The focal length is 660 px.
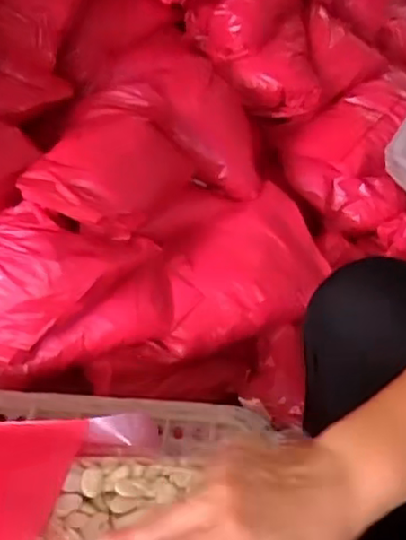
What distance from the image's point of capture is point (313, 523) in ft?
1.179

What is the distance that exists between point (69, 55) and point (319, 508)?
2.019ft

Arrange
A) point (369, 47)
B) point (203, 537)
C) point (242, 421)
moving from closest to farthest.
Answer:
1. point (203, 537)
2. point (242, 421)
3. point (369, 47)

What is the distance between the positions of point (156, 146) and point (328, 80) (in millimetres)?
285

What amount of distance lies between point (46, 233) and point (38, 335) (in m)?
0.096

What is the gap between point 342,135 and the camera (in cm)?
85.6

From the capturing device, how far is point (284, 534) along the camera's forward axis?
35.4 cm

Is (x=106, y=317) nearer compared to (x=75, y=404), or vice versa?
(x=75, y=404)

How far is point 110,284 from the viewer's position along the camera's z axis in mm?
659

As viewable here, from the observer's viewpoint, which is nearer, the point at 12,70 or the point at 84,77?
the point at 12,70

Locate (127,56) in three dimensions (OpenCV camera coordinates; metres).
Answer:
(-0.088, -0.253, 0.797)

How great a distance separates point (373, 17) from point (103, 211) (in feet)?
2.028

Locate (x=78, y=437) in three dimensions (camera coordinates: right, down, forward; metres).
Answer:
(-0.095, 0.128, 0.507)

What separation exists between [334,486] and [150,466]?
16.2cm

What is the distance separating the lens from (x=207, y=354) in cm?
70.2

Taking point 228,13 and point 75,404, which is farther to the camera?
point 228,13

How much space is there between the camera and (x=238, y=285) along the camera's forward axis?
712 mm

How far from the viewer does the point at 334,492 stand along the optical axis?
1.205 feet

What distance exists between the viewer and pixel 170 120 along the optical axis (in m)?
0.745

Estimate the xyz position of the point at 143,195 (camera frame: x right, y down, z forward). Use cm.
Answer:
(-6.2, -7.8, 70.1)

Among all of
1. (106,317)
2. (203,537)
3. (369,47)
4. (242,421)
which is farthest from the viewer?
(369,47)

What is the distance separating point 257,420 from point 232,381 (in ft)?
0.502

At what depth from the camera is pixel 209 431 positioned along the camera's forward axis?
1.862ft
